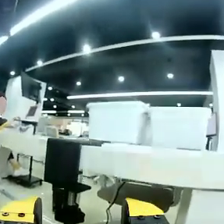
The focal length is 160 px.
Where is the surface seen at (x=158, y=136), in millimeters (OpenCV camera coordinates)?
(290, 148, 977)

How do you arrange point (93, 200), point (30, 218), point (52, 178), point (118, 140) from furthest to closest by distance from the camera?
point (93, 200), point (118, 140), point (52, 178), point (30, 218)

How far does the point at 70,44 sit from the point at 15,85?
2592 mm

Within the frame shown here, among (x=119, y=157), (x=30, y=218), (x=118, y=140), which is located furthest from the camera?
(x=118, y=140)

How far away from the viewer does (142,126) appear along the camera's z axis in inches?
43.60

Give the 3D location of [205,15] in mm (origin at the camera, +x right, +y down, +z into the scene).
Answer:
(1767, -1712, 2253)

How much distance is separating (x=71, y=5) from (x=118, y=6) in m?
0.841

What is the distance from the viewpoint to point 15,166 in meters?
1.869

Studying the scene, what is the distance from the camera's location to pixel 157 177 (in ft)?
0.407

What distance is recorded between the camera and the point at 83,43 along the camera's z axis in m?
3.530

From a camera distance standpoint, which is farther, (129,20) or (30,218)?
(129,20)

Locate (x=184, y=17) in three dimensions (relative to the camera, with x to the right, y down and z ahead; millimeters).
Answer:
(1391, -1702, 2446)

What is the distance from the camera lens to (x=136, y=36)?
10.449ft

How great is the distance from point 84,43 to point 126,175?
12.515ft

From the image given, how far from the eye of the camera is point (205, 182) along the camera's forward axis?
0.348 ft

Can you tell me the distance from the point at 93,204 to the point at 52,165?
5.962ft

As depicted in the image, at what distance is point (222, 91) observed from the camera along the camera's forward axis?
2.486m

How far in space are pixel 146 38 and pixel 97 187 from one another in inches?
116.57

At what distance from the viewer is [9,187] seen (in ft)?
5.096

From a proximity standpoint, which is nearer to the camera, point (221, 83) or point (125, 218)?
point (125, 218)

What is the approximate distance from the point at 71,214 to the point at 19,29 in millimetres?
3241

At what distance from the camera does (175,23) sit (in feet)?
8.678

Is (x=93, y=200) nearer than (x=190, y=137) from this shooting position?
No
